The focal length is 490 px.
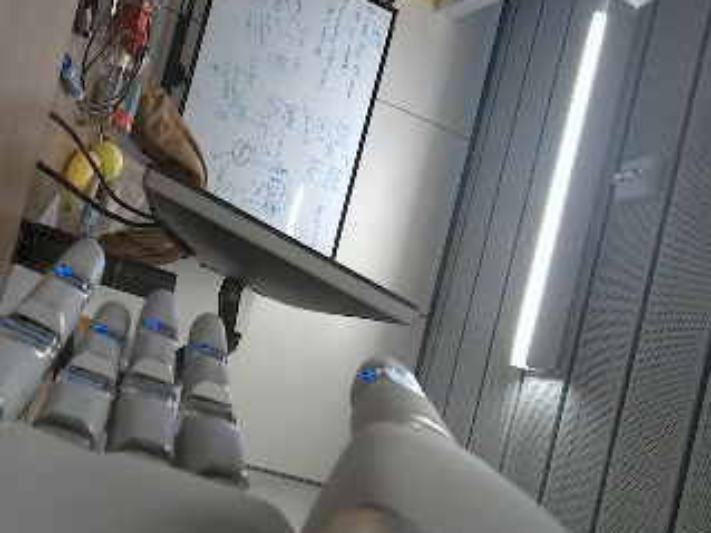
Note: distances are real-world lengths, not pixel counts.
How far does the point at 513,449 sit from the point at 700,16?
1.41 metres

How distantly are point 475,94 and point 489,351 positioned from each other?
51.50 inches

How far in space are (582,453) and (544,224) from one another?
2.421 feet

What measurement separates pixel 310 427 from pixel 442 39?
192.1cm

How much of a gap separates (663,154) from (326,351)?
139.4cm

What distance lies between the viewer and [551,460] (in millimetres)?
1778

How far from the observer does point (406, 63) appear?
8.939ft

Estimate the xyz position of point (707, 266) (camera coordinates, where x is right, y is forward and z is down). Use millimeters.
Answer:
(930, 1632, 19)

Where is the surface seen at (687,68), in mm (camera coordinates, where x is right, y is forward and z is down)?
(997, 1931, -553)

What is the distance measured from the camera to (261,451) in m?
2.27

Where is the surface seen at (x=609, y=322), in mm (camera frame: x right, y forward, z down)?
(781, 1810, 182)

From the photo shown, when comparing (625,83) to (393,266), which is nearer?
(625,83)

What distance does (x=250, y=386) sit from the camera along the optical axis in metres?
2.27

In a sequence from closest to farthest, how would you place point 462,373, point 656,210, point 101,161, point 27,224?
point 27,224, point 101,161, point 656,210, point 462,373

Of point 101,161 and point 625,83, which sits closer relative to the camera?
point 101,161

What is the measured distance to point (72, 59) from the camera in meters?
0.61

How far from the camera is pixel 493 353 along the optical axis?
85.72 inches

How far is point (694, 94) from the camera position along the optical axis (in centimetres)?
186.7

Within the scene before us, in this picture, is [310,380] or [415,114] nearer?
[310,380]

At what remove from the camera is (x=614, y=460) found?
63.83 inches

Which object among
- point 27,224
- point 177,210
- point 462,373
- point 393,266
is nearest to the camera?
point 27,224

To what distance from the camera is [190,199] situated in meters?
0.55

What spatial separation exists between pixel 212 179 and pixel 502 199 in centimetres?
130.3
